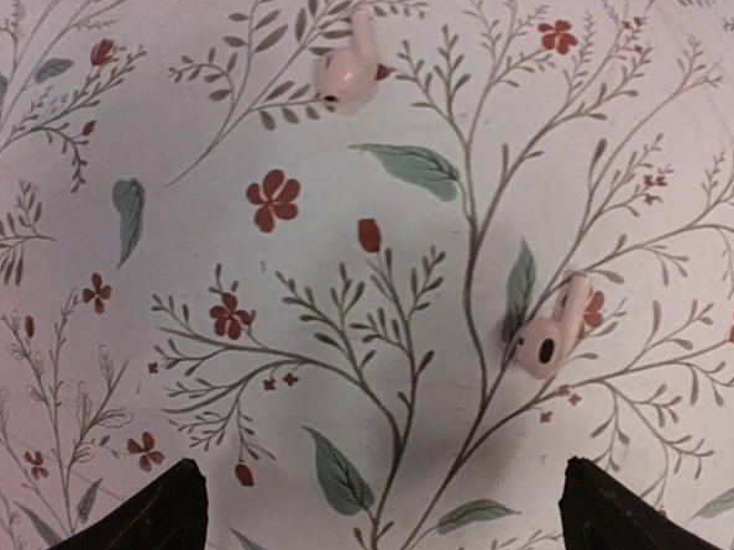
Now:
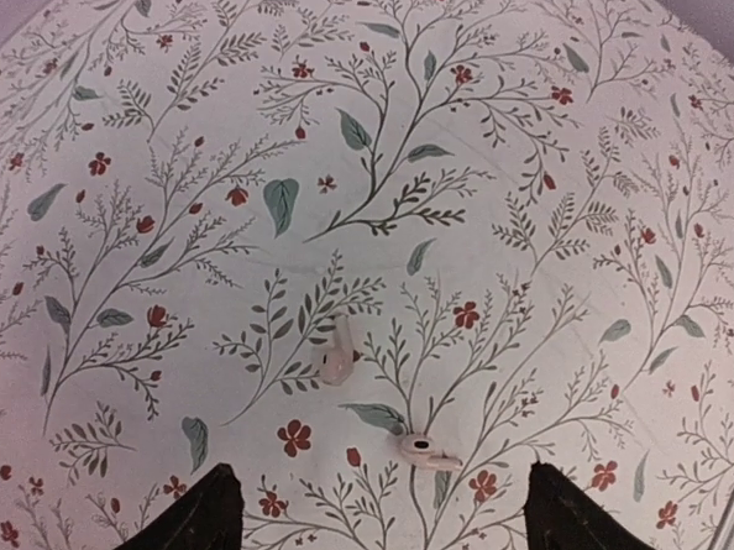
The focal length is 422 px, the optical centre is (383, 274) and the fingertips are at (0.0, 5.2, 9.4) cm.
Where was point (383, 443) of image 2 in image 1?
[422, 215]
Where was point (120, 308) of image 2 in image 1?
[61, 55]
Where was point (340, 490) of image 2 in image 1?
[342, 293]
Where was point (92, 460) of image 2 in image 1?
[8, 264]
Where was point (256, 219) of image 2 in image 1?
out of view
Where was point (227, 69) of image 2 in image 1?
out of view
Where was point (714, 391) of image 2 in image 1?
out of view
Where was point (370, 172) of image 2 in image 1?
out of view
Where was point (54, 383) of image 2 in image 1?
out of view
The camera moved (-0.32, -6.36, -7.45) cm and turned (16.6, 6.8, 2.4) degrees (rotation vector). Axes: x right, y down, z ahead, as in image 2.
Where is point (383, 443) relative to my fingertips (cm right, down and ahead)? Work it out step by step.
In image 1: (422, 215)
Lens distortion: too large to triangulate
Depth by eye ≈ 19.0 cm
Right of the camera ≈ 0.0 cm
Down from the camera ≈ 8.0 cm
From the fingertips = (right, down, depth) - fingertips = (0.0, 8.0, 19.0) - (0.0, 5.2, 9.4) = (0.0, 2.8, 9.6) cm
If I closed now, would that point be between the fingertips? no
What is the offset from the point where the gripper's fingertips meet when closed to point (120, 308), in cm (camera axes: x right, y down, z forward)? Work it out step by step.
In image 1: (61, 55)
Lens distortion: too large to triangulate
Depth by eye ≈ 19.4 cm
Right of the camera ≈ -13.9 cm
Down from the camera ≈ 1.8 cm
From the fingertips = (right, down, depth) - fingertips = (-13.9, 1.8, 19.4) - (0.0, 5.2, 9.4) = (-13.9, -3.4, 10.0) cm
If I closed now, would that point be between the fingertips? no
